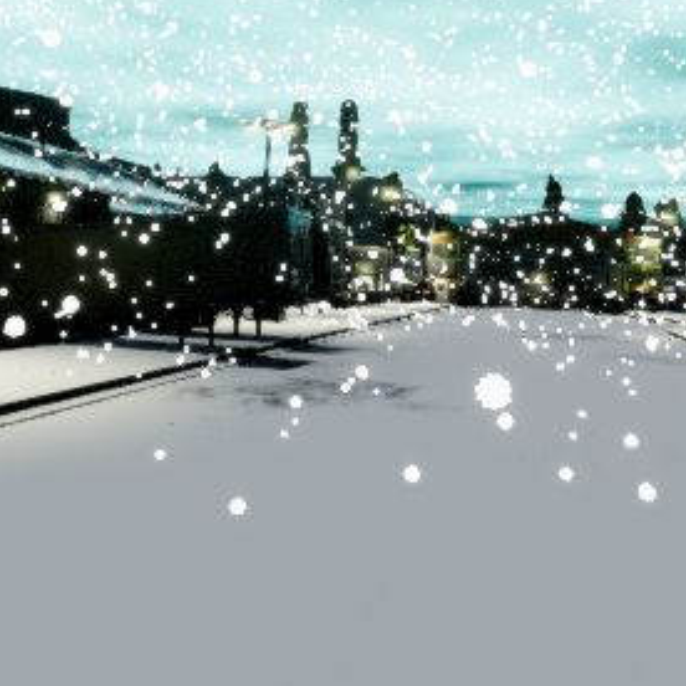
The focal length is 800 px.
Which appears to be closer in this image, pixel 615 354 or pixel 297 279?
pixel 297 279

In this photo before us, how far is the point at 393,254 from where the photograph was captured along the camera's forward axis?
70772mm

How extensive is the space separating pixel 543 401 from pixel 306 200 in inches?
2134

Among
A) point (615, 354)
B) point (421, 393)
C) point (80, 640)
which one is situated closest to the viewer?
point (80, 640)

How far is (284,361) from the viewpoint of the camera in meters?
24.9

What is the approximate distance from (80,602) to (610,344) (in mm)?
34103

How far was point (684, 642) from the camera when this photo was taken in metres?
6.85

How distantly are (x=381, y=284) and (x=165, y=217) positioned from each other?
48212 millimetres

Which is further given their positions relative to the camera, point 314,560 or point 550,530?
point 550,530

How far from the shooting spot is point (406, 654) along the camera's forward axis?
636 cm

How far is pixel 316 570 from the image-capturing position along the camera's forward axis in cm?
790

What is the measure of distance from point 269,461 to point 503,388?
9982 mm

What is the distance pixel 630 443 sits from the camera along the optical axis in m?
9.44

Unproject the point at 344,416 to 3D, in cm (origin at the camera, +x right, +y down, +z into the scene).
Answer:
(-1, 125, 1597)

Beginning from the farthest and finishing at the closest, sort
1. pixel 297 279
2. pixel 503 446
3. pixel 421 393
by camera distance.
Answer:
pixel 297 279 > pixel 421 393 > pixel 503 446

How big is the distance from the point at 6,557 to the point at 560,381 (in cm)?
1771

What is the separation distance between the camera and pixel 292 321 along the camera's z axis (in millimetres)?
40274

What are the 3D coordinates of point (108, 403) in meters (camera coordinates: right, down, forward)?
(-4.65, 1.07, 16.14)

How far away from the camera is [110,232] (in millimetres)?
23944

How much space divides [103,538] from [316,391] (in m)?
10.8

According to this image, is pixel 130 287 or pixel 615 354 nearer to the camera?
pixel 130 287

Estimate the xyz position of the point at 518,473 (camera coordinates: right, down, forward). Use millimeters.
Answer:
(2447, 1700, 12043)

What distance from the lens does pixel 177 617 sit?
6.76 metres
